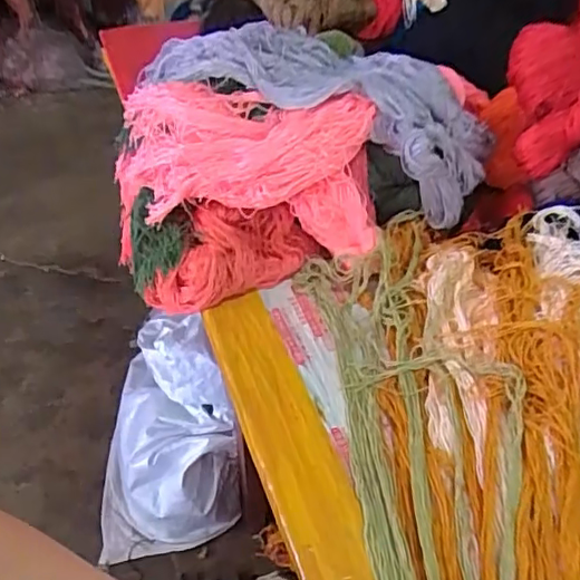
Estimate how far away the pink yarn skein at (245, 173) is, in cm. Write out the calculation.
Opposite edges: (119, 189), (367, 189)
True size: about 26.2 cm
Apparent size = 367 - 119 = 248 px
Focal length: about 640 px
Distance = focal length * true size / apparent size = 640 * 26.2 / 248 = 67.6 cm
